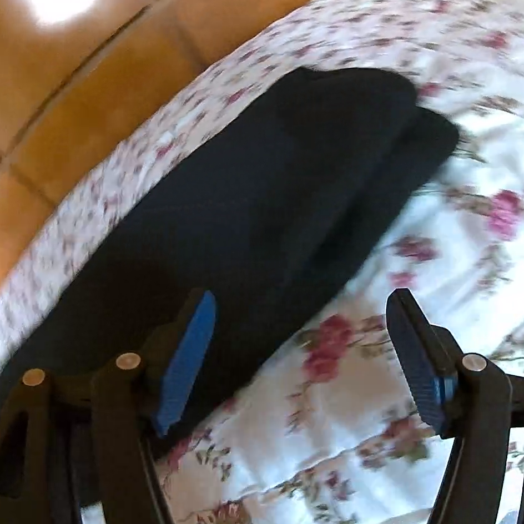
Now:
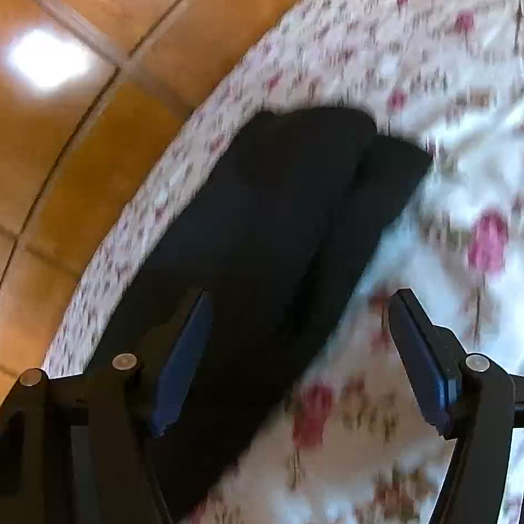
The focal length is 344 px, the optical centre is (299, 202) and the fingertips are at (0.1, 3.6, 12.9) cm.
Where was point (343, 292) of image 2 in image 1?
[369, 238]
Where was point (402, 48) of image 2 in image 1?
[437, 48]
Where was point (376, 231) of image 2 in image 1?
[406, 191]
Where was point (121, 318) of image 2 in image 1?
[105, 251]
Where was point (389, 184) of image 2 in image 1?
[422, 153]
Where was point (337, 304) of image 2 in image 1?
[362, 248]
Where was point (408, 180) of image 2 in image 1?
[439, 153]
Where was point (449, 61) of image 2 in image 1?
[481, 68]
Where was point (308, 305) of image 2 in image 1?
[335, 247]
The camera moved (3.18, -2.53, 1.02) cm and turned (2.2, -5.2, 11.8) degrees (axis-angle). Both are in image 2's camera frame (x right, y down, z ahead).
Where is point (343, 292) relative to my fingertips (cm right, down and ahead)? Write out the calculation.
Match in image 1: (369, 238)
Lens distortion: small
Without the rotation = (369, 238) rotated by (-2.2, 5.2, -11.8) degrees = (410, 234)
Shift in x = 410 − 343 = 67 px
Pixels from centre = 410 − 299 = 111 px
Depth = (focal length × move right − pixels from centre × move ahead) / shift = (344 × 3.18 − 111 × 1.02) / 67 = (1093.92 − 113.22) / 67 = 980.7 / 67 = 14.6 cm
Right of the camera = (x − centre x) × depth / focal length = (343 − 299) × 14.6 / 344 = 1.9 cm
Down from the camera = (y − centre y) × depth / focal length = (292 − 202) × 14.6 / 344 = 3.8 cm
From the fingertips = (right, down, depth) − fingertips = (1.9, 3.8, 14.6) − (0.1, 3.6, 12.9) = (1.8, 0.2, 1.7) cm
If I closed now, would that point be between the fingertips? no
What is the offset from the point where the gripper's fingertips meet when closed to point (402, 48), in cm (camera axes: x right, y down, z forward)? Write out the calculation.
Match in image 1: (437, 48)
Lens distortion: too large to triangulate
Depth ≈ 23.4 cm
Right of the camera ≈ 7.8 cm
Down from the camera ≈ -11.8 cm
From the fingertips = (right, down, depth) − fingertips = (7.8, -11.8, 23.4) − (0.1, 3.6, 12.9) = (7.7, -15.4, 10.5) cm
If I closed now, would that point be between the fingertips? no
